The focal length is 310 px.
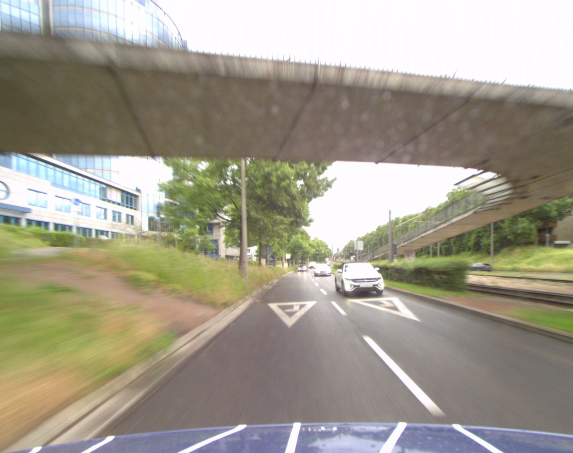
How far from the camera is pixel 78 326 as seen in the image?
15.4ft

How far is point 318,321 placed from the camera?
832cm

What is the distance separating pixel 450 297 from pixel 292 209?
31.3ft

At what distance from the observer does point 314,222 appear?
19.1 meters

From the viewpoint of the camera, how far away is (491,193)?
15.4 meters

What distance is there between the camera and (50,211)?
133 feet

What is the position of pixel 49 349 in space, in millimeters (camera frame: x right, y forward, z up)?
(-2860, 3707, -1489)

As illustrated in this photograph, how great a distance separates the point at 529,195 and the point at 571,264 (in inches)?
1075

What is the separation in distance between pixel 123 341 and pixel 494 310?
30.6 ft

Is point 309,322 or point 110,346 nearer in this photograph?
point 110,346

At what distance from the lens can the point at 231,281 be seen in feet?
41.8

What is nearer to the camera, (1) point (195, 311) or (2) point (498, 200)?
(1) point (195, 311)

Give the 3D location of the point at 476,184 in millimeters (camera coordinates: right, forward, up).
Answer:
(8444, 13853, 1810)

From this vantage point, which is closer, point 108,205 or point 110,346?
point 110,346

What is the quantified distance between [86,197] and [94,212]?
8.42 feet

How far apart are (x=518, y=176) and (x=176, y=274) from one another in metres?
14.9

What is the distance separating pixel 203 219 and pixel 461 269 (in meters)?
12.5

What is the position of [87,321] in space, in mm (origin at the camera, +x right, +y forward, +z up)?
(-3229, 5012, -1546)

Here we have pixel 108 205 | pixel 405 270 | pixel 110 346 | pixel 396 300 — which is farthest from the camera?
pixel 108 205

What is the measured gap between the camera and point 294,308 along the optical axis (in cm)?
1129

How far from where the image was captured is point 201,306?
31.0 feet

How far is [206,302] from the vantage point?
973 cm

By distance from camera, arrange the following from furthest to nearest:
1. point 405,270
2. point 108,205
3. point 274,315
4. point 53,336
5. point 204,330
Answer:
point 108,205
point 405,270
point 274,315
point 204,330
point 53,336
